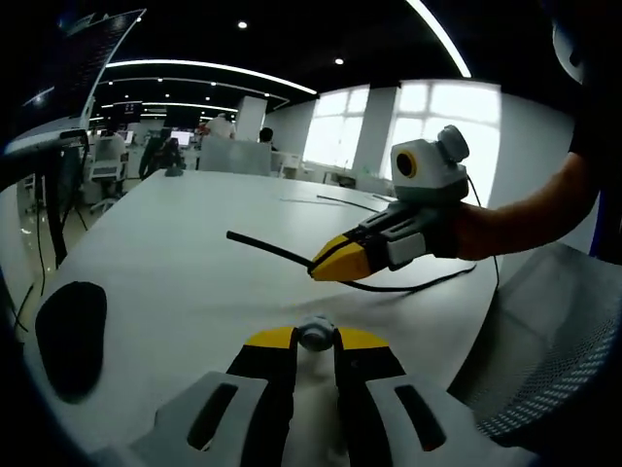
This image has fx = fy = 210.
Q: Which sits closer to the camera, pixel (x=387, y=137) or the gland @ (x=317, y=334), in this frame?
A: The gland @ (x=317, y=334) is nearer the lens.
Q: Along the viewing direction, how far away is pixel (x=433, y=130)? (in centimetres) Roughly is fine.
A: The camera is 225 centimetres from pixel (x=433, y=130).
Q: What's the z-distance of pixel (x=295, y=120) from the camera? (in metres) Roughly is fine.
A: 5.05 metres.
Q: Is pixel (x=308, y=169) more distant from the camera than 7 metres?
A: No.
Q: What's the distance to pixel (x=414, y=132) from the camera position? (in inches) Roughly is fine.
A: 99 inches from the camera.
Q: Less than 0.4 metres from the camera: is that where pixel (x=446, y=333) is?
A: Yes.
